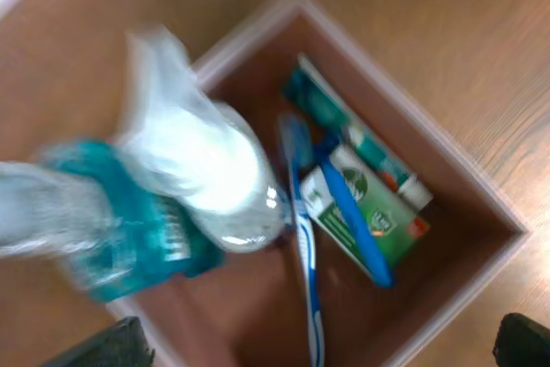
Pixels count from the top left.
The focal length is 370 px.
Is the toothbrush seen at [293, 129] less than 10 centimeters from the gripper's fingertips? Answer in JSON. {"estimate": false}
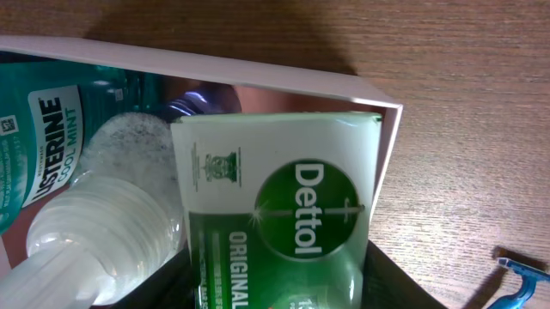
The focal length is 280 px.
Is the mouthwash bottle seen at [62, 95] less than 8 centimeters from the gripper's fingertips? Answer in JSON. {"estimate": false}
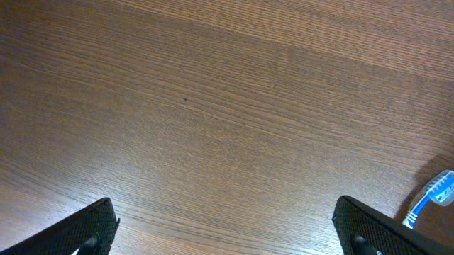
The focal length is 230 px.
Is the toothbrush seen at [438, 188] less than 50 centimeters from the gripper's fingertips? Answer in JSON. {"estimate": true}
